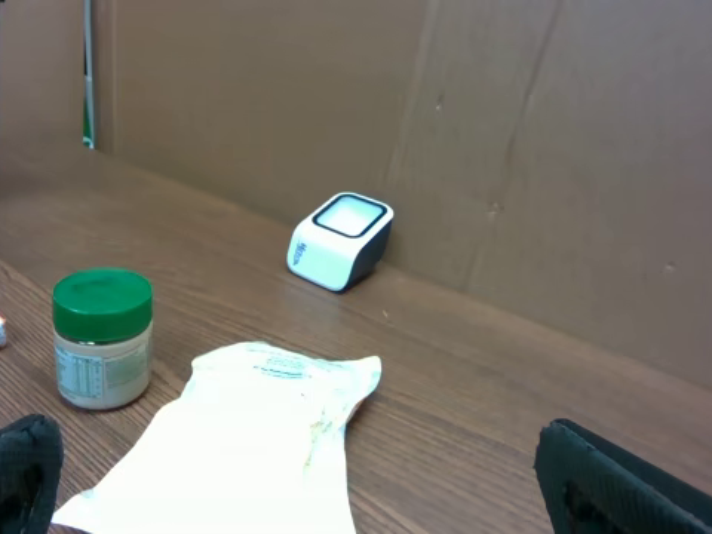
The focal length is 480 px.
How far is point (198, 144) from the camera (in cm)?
86.6
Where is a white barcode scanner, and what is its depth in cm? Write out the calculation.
Position in the image: (338, 238)
Edge pixels: (301, 222), (380, 256)
Apparent size = sqrt((380 - 301)^2 + (256 - 222)^2) = 86 px
Real size ≈ 10.9 cm
Distance = focal length * real size / apparent size = 480 * 10.9 / 86 = 60.8 cm
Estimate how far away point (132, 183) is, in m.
0.830
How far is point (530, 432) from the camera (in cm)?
40.2
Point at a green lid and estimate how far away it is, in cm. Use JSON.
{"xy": [101, 295], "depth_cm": 32.8}
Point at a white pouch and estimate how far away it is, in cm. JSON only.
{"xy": [233, 467], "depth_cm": 28.9}
